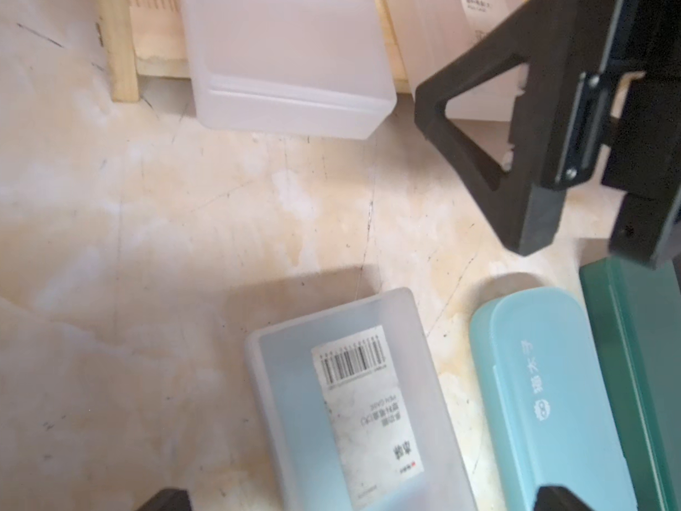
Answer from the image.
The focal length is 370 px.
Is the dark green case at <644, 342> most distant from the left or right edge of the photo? left
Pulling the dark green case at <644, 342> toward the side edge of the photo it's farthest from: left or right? left
